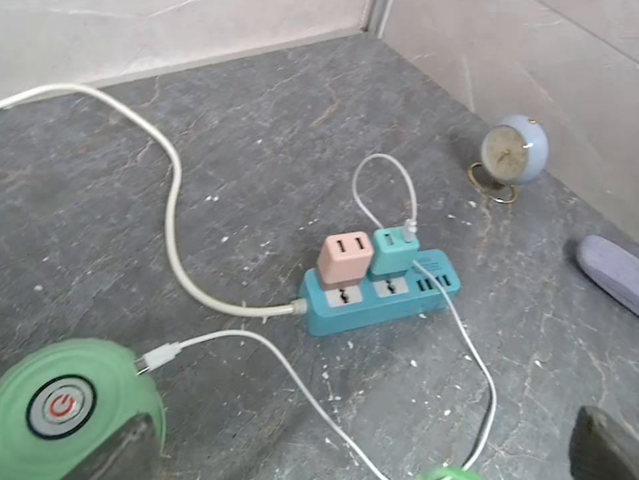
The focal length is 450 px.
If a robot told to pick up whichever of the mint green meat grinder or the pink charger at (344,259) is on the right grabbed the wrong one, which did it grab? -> The mint green meat grinder
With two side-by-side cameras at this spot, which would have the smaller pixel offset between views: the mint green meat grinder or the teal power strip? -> The teal power strip
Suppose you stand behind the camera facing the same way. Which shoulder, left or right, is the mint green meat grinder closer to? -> Left
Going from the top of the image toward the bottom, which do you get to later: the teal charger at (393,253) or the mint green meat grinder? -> The mint green meat grinder
